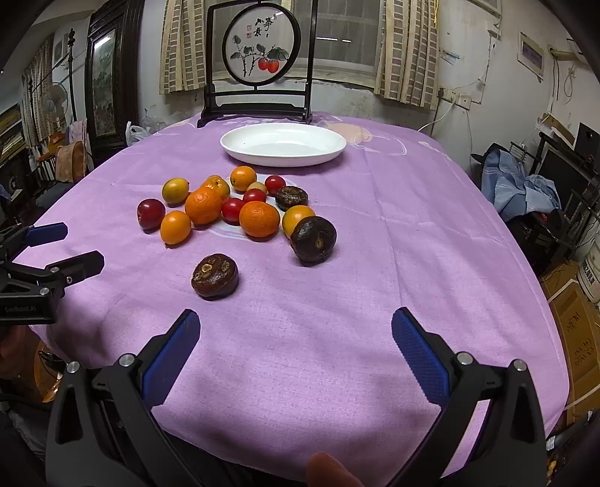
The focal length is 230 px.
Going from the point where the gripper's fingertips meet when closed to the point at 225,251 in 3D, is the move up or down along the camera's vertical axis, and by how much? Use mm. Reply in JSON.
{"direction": "up", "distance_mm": 30}

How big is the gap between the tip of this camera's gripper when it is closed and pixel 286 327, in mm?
46

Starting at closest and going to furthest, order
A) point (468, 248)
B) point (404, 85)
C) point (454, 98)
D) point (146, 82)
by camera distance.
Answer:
point (468, 248), point (404, 85), point (454, 98), point (146, 82)

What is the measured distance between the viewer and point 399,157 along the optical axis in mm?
463

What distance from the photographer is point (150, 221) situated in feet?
0.769

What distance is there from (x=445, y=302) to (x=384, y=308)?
2.75 inches

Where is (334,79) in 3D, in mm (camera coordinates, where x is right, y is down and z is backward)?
(203, -899, -1005)

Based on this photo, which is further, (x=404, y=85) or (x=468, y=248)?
(x=404, y=85)

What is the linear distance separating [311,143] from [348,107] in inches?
33.72

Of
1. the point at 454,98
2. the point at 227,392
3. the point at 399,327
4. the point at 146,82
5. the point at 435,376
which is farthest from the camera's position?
the point at 146,82

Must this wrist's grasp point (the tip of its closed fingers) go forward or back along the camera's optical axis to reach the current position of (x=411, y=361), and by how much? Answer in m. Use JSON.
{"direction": "back", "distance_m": 0.047}

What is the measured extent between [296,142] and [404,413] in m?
0.510

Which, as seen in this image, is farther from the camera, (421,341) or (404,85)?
(404,85)

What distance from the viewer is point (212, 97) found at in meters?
0.638

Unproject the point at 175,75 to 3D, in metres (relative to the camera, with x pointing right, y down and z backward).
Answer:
(-0.674, -0.940, -0.882)

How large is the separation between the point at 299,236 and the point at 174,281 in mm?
124

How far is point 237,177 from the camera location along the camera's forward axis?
0.304 meters

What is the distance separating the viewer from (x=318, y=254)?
0.706 ft

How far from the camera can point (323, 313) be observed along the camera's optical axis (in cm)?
17.8

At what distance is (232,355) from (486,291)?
0.870ft

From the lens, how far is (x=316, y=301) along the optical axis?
188 millimetres

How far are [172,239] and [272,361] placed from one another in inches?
6.42

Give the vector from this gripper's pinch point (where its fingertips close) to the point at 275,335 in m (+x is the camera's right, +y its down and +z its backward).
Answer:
(-0.017, 0.030, -0.032)

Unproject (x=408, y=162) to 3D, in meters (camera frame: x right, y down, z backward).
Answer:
(0.247, -0.183, -0.446)

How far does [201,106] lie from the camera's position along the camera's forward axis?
120.4 cm

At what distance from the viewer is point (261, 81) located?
0.571m

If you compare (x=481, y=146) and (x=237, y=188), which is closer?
(x=237, y=188)
